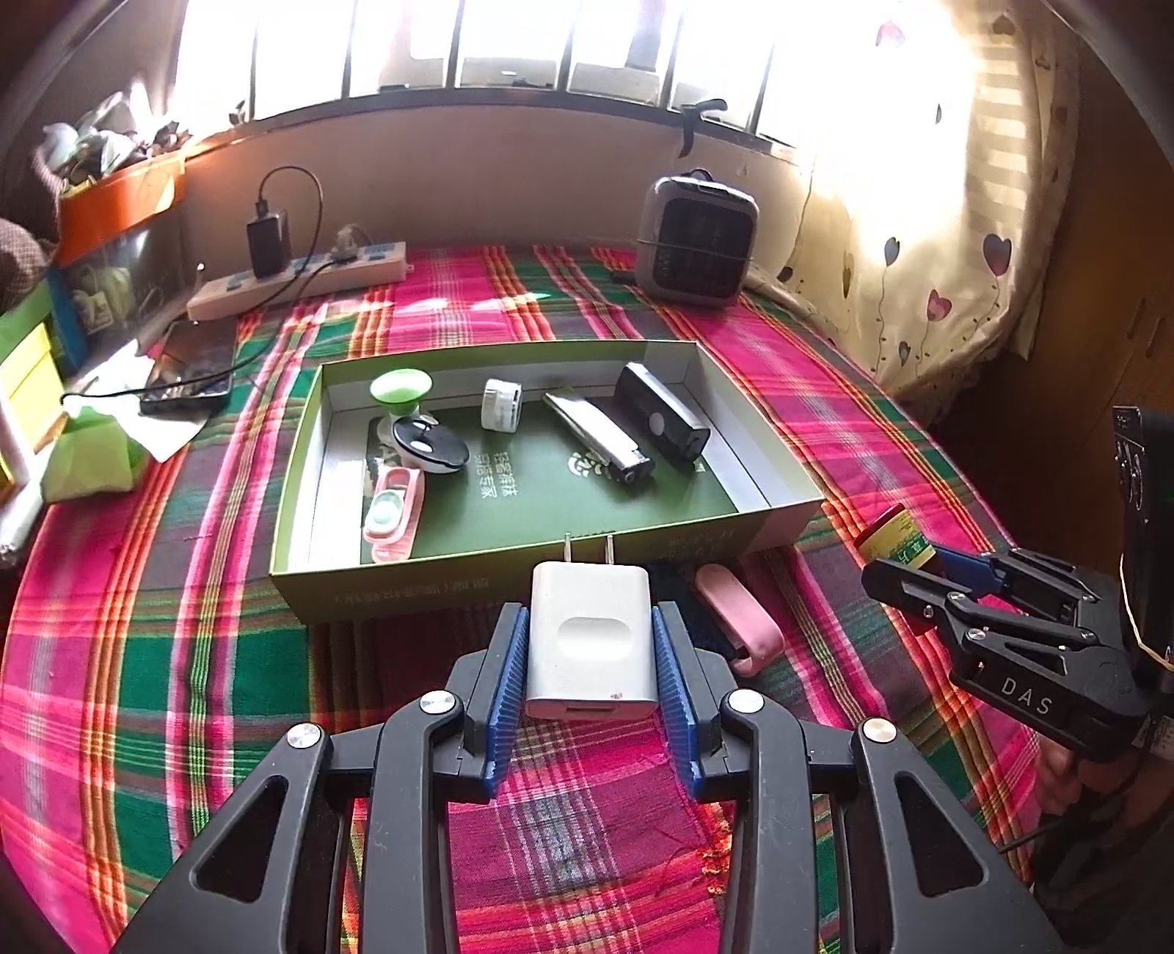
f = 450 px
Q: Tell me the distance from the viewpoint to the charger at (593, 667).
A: Close to 103 mm.
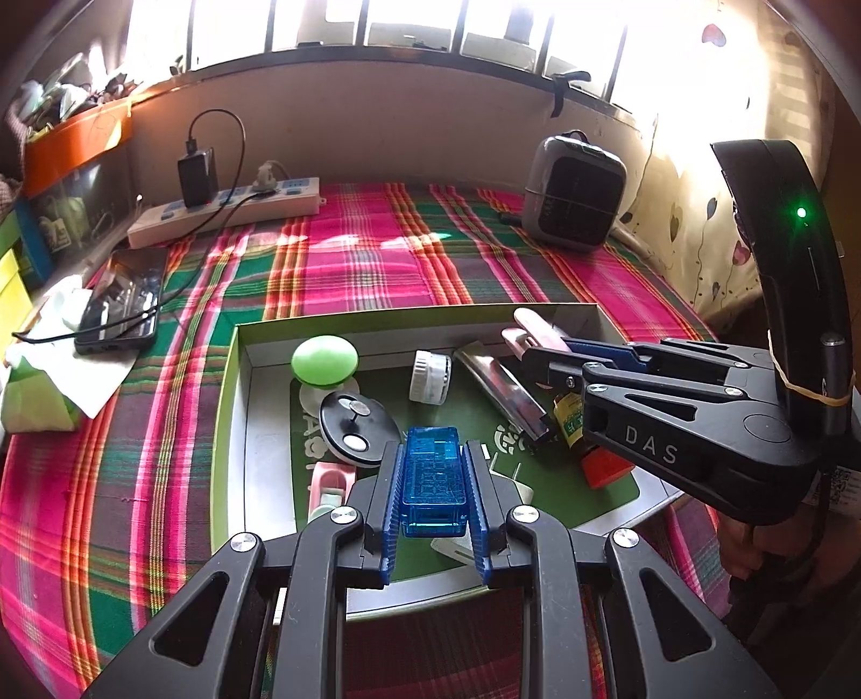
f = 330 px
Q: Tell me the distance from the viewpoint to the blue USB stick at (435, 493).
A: Close to 102 mm.
